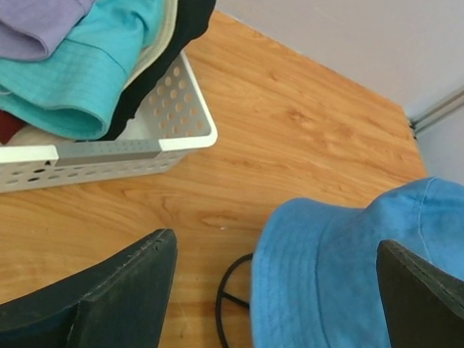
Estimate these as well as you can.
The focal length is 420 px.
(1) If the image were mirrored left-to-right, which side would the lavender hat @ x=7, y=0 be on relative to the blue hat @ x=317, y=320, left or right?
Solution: Right
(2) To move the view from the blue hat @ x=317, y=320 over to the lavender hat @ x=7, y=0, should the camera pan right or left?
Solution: Left
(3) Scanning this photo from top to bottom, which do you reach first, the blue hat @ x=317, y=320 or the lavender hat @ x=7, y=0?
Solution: The lavender hat
